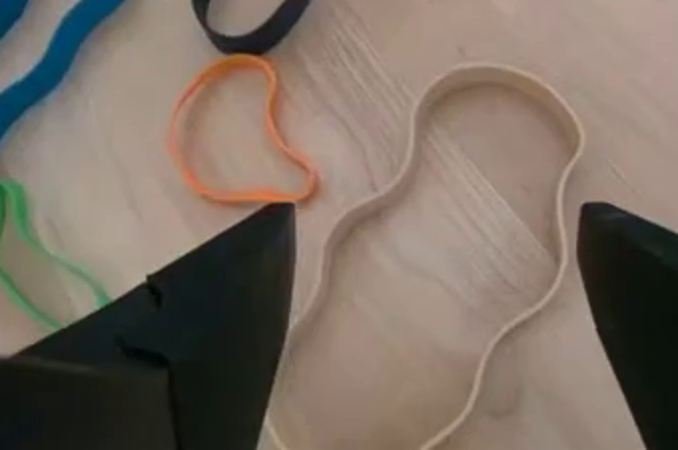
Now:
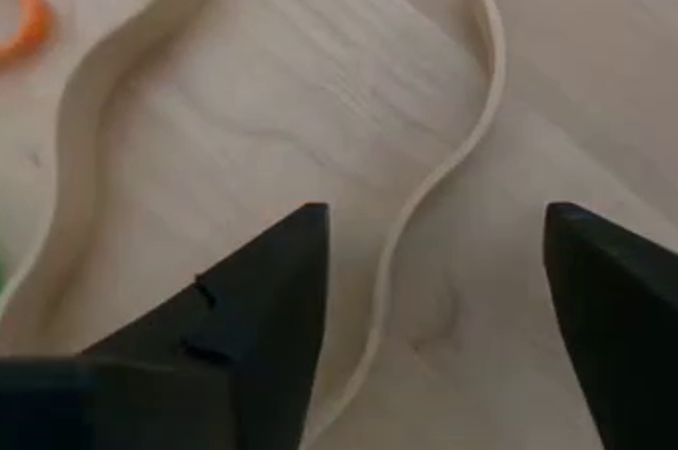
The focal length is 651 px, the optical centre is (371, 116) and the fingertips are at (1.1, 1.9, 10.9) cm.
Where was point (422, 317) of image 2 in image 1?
[501, 400]
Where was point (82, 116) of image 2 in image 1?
[332, 247]
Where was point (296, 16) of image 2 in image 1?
[453, 212]
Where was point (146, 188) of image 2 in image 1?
[356, 293]
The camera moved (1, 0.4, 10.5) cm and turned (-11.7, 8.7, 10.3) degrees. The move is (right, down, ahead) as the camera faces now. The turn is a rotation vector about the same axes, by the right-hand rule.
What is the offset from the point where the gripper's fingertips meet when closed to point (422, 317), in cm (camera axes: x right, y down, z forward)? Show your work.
Match in image 1: (501, 400)
Lens distortion: small
Without the rotation = (501, 400) rotated by (11.7, -8.7, -10.3) degrees = (429, 232)
Shift in y = 232 − 317 = -85 px
Pixels from centre = 232 − 116 = 116 px
Depth = (focal length × move down − pixels from centre × move ahead) ÷ shift = (651 × 0.4 − 116 × 10.5) ÷ (-85) = (260.4 − 1218) ÷ (-85) = -957.6 ÷ (-85) = 11.3 cm
Right of the camera = (x − centre x) × depth ÷ focal length = (422 − 371) × 11.3 ÷ 651 = 0.9 cm
Down from the camera = (y − centre y) × depth ÷ focal length = (317 − 116) × 11.3 ÷ 651 = 3.5 cm
Offset = (right, down, depth) − fingertips = (0.9, 3.5, 11.3) − (1.1, 1.9, 10.9) = (-0.2, 1.6, 0.4) cm
If I closed now, would that point be between the fingertips? maybe
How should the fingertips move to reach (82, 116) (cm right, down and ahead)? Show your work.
Match in image 1: (332, 247)
Lens distortion: small
Without the rotation = (332, 247) rotated by (11.7, -8.7, -10.3) degrees = (246, 128)
Shift in x = 246 − 82 = 164 px
Pixels from centre = 246 − 371 = -125 px
Depth = (focal length × move right − pixels from centre × move ahead) ÷ shift = (651 × 1 − (-125) × 10.5) ÷ 164 = (651 − (-1312.5)) ÷ 164 = 1963.5 ÷ 164 = 12.0 cm
Right of the camera = (x − centre x) × depth ÷ focal length = (82 − 371) × 12.0 ÷ 651 = -5.3 cm
Down from the camera = (y − centre y) × depth ÷ focal length = (116 − 116) × 12.0 ÷ 651 = 0.0 cm
Offset = (right, down, depth) − fingertips = (-5.3, 0.0, 12.0) − (1.1, 1.9, 10.9) = (-6.4, -1.9, 1.1) cm
If I closed now, would that point be between the fingertips? no
